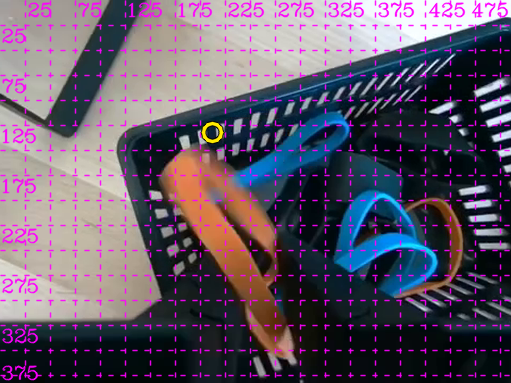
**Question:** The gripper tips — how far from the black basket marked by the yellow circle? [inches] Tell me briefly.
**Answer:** Estimated at 1.9 in.

